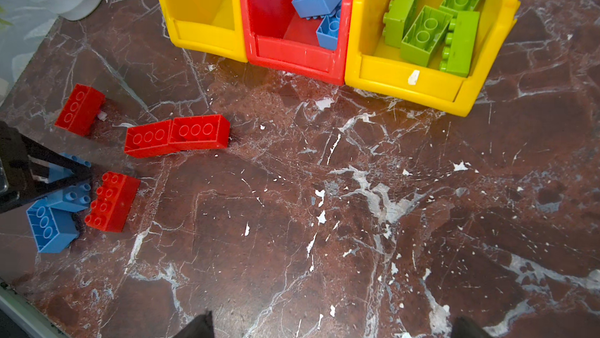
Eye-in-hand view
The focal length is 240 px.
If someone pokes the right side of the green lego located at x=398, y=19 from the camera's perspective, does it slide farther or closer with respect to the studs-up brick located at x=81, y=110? closer
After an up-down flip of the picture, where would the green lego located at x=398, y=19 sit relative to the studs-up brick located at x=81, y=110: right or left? right
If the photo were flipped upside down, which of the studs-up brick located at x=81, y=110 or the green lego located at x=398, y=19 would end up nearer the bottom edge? the green lego
